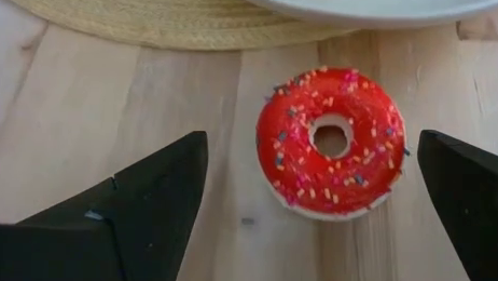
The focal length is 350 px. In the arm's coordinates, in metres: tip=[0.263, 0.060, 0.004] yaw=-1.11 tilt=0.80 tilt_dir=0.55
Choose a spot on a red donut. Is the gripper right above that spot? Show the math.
Red donut: pixel (330, 139)
Going straight down, the gripper lands at: (322, 151)
Gap right in the picture ≈ 0.004 m
Gap up in the picture ≈ 0.007 m
Picture right, in the arm's axes = (cos(yaw), sin(yaw)) = (cos(-1.11), sin(-1.11)) = (0.445, -0.896)
Picture up, in the arm's axes = (-sin(yaw), cos(yaw)) = (0.896, 0.445)
Move = gap right * picture right + gap up * picture up = 0.004 * (0.445, -0.896) + 0.007 * (0.896, 0.445) = (0.008, 0.000) m
Target = tip + move = (0.263, 0.060) + (0.008, 0.000) = (0.271, 0.060) m
Distance to move = sqrt(0.008^2 + 0.000^2) = 0.008 m
Lined up (within 0.02 m)? 0.008 < 0.02, so yes
